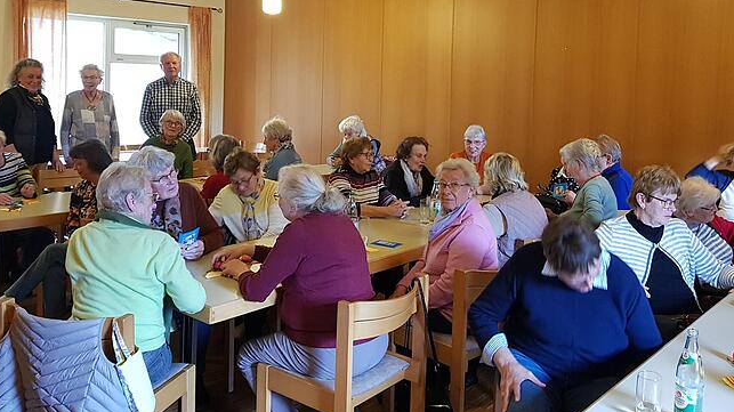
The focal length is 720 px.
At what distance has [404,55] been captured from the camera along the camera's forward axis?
7.35 metres

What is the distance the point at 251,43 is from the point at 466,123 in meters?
3.17

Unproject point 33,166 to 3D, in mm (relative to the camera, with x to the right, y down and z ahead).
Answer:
(-2661, -319, 5859)

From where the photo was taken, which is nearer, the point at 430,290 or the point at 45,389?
the point at 45,389

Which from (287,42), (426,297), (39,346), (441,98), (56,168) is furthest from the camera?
(287,42)

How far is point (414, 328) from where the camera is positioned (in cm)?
267

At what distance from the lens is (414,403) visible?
8.84 feet

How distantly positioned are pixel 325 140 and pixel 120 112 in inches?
94.0

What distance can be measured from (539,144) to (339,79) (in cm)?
254

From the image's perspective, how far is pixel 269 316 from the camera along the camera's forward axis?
12.9ft

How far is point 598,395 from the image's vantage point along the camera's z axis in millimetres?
2283

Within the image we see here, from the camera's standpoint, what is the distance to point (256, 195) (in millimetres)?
3720

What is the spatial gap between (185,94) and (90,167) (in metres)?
3.41

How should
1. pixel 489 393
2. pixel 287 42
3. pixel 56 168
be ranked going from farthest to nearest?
pixel 287 42 → pixel 56 168 → pixel 489 393

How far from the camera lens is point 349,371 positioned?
2353 mm

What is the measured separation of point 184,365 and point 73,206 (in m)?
1.47

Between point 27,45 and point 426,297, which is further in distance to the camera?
point 27,45

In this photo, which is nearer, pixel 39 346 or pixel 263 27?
pixel 39 346

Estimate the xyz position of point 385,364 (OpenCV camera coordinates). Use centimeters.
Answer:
(7, 58, 266)

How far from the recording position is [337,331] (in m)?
2.33

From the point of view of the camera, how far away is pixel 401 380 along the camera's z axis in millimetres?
2699

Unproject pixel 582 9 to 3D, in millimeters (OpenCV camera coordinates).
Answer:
(1822, -1658, 6059)

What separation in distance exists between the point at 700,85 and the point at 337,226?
13.3 ft
